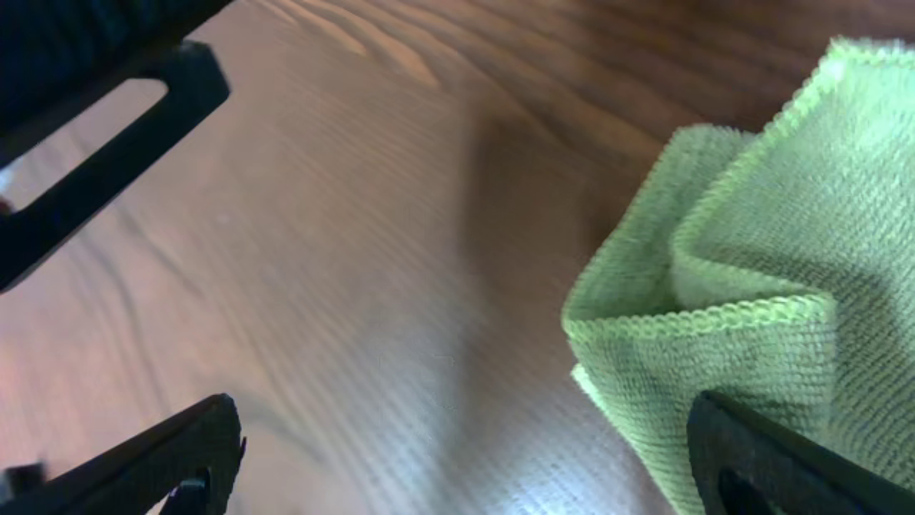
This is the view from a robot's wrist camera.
Relative to my fingers, the green cloth at x=774, y=199 is on my right.
In tool coordinates, the vertical delta from the gripper's pointing axis to the green cloth at x=774, y=199 is 3.9cm up.
The camera sees the green cloth at x=774, y=199 at a depth of 10.6cm.
